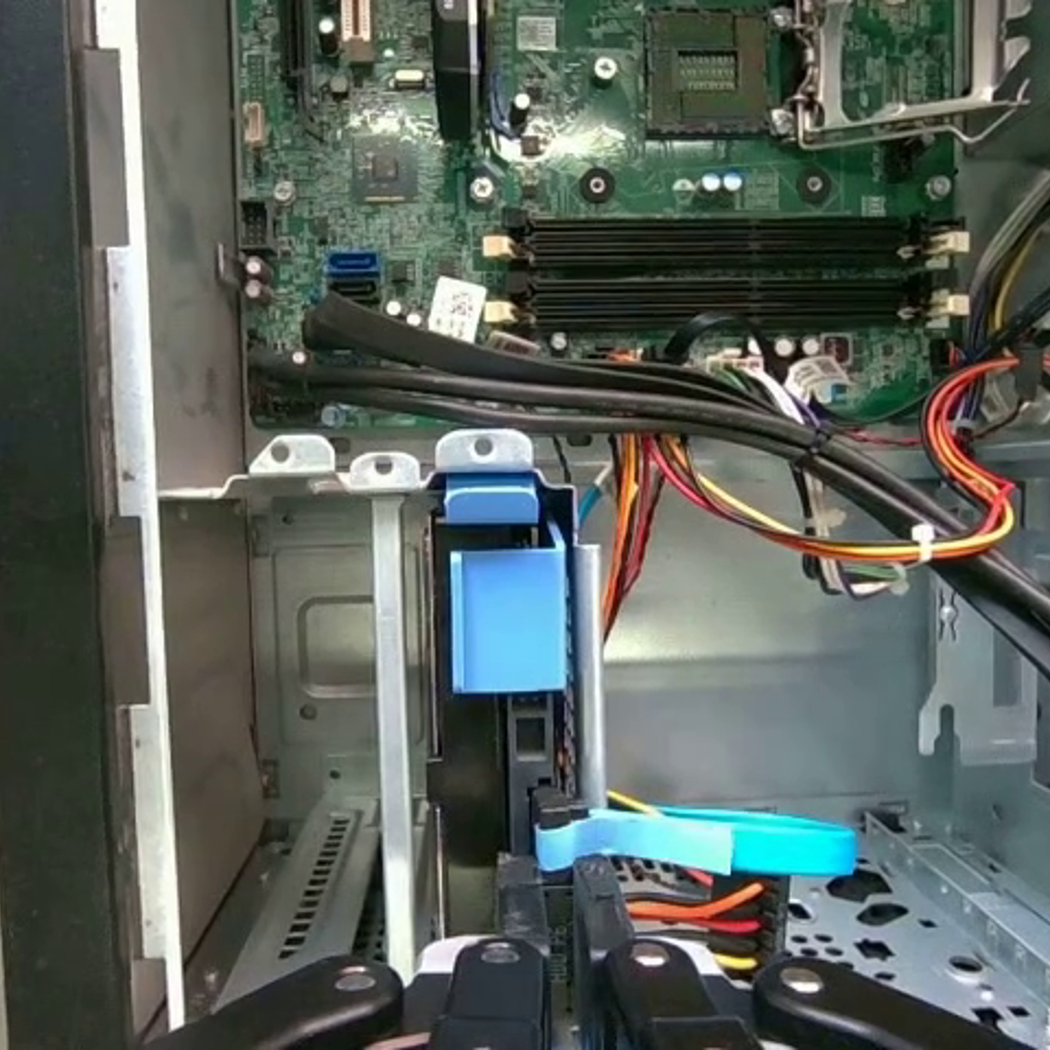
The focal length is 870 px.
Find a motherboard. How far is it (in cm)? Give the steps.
Location: (539, 176)
Endpoints: (238, 163), (952, 216)
Apparent span = √((952 − 238)² + (216 − 163)²) = 716 px
Actual span ≈ 24.4 cm
Depth = focal length × actual span ÷ apparent span = 870 × 24.4 ÷ 716 = 29.6 cm
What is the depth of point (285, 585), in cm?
30.7
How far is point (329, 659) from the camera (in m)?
0.309
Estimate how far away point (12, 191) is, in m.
0.134
